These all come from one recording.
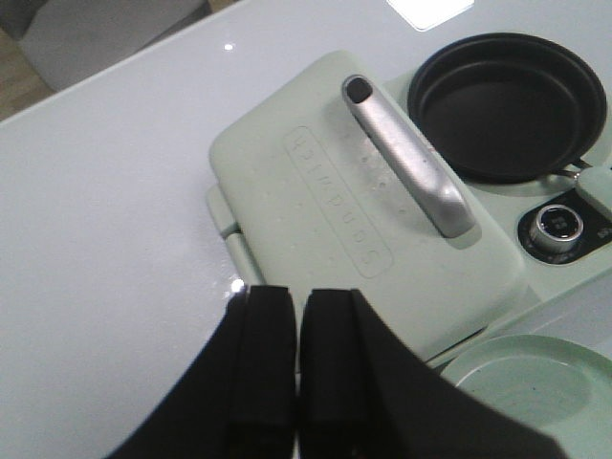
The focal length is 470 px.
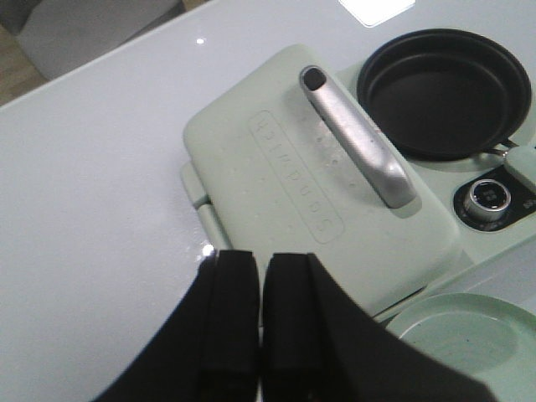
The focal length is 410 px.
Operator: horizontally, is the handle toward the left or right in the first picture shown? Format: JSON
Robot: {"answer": "right"}
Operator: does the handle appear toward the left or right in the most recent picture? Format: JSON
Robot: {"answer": "right"}
